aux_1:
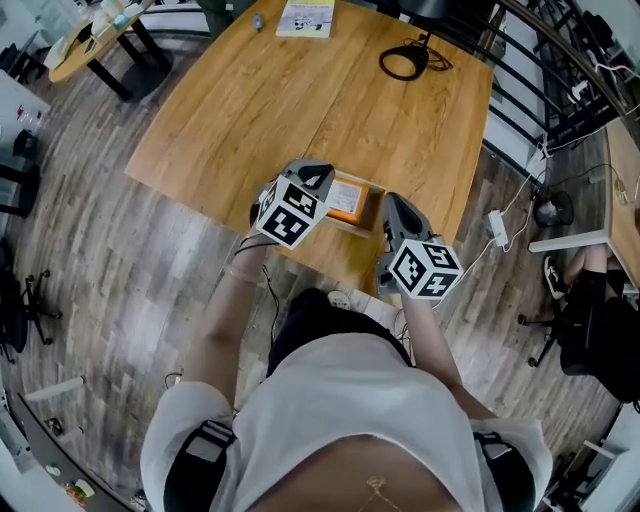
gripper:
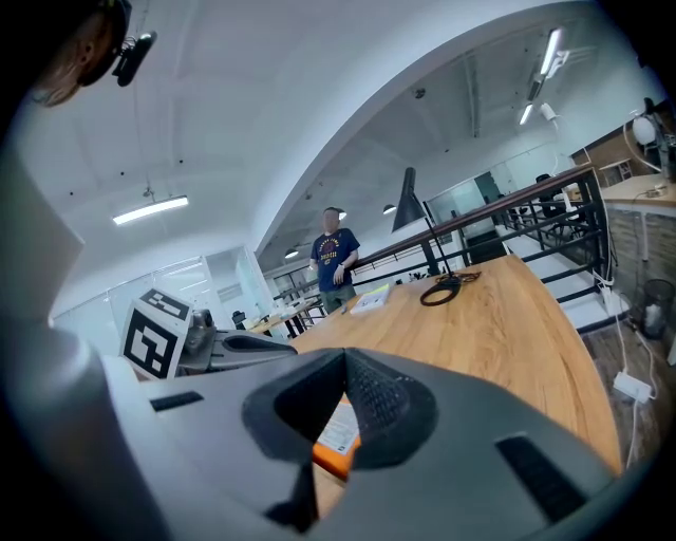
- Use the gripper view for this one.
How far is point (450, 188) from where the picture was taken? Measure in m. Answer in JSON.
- {"answer_m": 5.01}
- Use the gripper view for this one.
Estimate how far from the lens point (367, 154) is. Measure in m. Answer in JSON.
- {"answer_m": 3.79}
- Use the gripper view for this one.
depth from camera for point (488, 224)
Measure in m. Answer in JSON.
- {"answer_m": 4.52}
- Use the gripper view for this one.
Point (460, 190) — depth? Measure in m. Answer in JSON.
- {"answer_m": 5.04}
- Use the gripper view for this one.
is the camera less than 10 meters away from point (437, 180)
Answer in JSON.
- {"answer": true}
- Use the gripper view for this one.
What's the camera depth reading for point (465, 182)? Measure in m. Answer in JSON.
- {"answer_m": 4.80}
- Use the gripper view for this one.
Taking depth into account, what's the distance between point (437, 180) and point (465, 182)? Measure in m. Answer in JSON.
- {"answer_m": 1.12}
